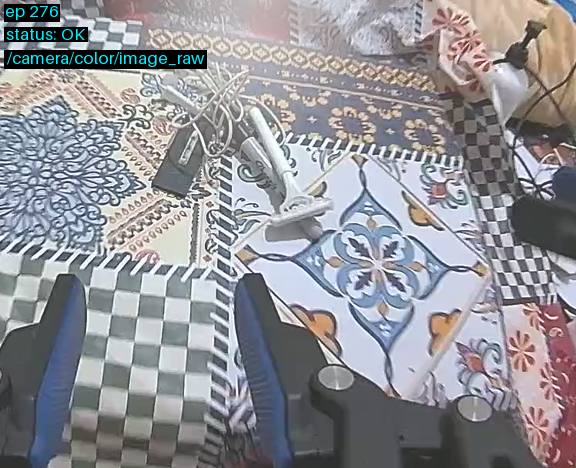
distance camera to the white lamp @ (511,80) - 0.476 m.
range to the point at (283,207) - 0.306 m.
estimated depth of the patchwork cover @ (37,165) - 0.282 m.
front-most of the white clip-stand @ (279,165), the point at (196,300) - The point at (196,300).
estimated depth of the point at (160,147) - 0.318 m.
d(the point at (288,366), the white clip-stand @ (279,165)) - 0.232 m.
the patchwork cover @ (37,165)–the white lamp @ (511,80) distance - 0.484 m.
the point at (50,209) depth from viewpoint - 0.269 m.
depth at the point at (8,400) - 0.071 m.
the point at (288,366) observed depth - 0.090 m.
